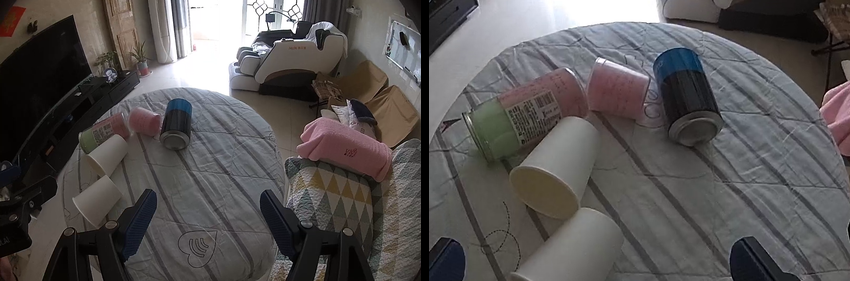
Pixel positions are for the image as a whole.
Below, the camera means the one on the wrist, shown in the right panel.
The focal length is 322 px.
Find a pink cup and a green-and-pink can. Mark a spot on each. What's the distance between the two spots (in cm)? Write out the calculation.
Pink cup: pixel (614, 87), depth: about 35.7 cm
Green-and-pink can: pixel (524, 117), depth: about 32.7 cm
Offset across the image: about 10.1 cm
Depth offset = 35.7 - 32.7 = 3.0 cm
Total distance = sqrt(offset across the image^2 + depth offset^2) = sqrt(10.1^2 + 3.0^2) = 10.5 cm
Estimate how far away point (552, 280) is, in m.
0.22
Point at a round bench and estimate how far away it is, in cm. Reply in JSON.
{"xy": [706, 220], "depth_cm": 30.7}
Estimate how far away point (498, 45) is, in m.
1.67
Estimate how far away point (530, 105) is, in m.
0.33
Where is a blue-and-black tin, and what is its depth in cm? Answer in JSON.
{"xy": [686, 97], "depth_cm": 33.5}
